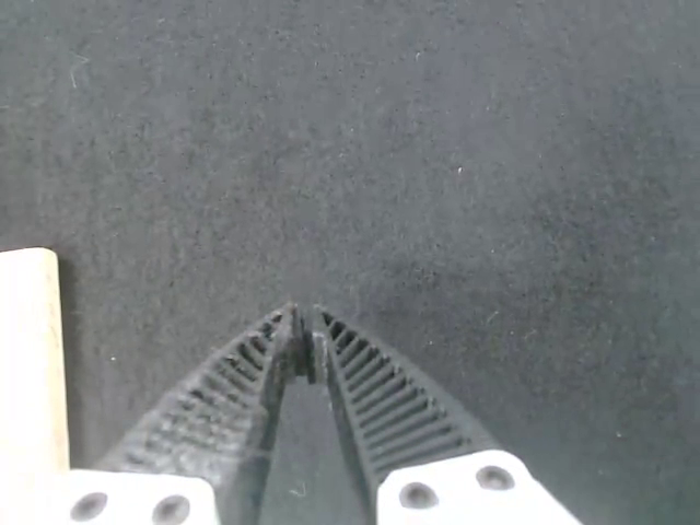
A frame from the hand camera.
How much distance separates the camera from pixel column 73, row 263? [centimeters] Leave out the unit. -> 16.9
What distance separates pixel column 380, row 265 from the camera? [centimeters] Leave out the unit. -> 16.8
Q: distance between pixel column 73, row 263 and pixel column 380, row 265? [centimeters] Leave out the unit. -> 10.4
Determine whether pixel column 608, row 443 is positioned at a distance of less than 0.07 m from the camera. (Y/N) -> N
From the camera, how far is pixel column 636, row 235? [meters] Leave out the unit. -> 0.170
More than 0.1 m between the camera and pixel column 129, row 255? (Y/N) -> Y
